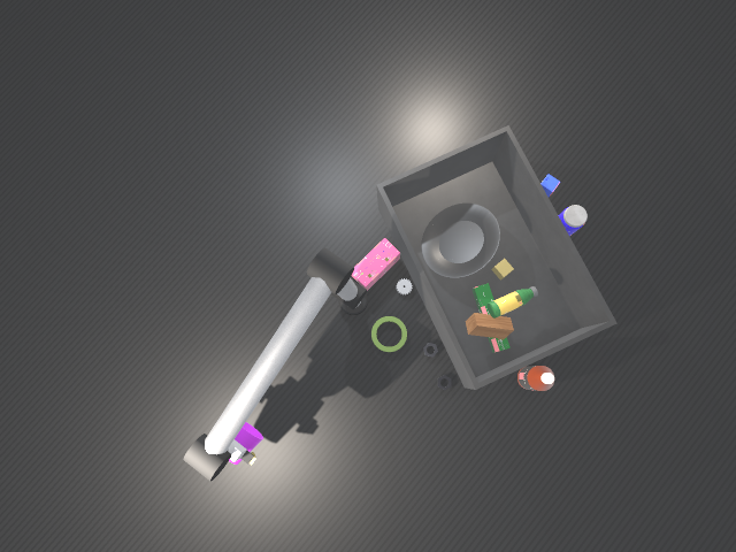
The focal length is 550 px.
Tell me the distance between the jar at pixel (573,217) and the block at pixel (489,326). 0.38 meters
does the jar at pixel (573,217) sit further than 0.7 meters away from the lens
Reply YES or NO. YES
Give the 3D distance separating point (155,291) and the bottle at pixel (536,377). 1.15 meters
camera to the bottle at pixel (536,377) distance pls 1.44 meters
Tell me how far into the scene point (384,204) sits, measured from the camera. 1.51 meters
